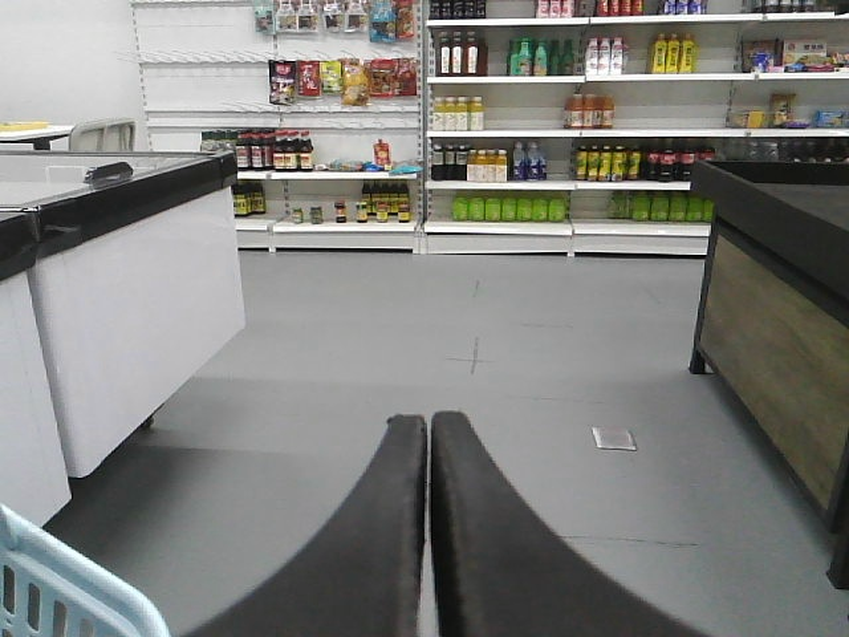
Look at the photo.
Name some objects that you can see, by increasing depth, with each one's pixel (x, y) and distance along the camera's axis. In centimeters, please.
light blue plastic basket: [48, 588], 31.5 cm
white checkout counter: [134, 278], 136.3 cm
white chair: [114, 134], 291.9 cm
yellow bottle: [673, 43], 362.4 cm
yellow bottle: [658, 51], 365.1 cm
yellow bottle: [687, 63], 365.2 cm
white store shelf: [442, 236], 393.7 cm
green bottle: [659, 206], 396.2 cm
green bottle: [640, 202], 396.8 cm
green bottle: [524, 206], 400.8 cm
green bottle: [508, 205], 401.0 cm
green bottle: [492, 211], 402.9 cm
green bottle: [459, 205], 403.4 cm
red snack bag: [406, 84], 404.0 cm
green bottle: [476, 212], 404.2 cm
red snack bag: [308, 72], 406.3 cm

